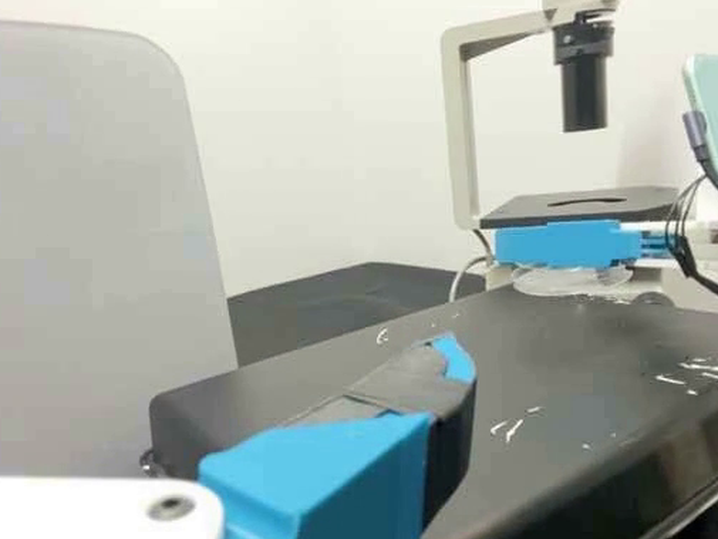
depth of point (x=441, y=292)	103 centimetres
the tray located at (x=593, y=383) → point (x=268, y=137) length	104 centimetres
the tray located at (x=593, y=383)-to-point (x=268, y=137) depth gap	93 centimetres
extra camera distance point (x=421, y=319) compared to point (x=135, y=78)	9 centimetres
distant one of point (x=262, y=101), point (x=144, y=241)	point (x=262, y=101)
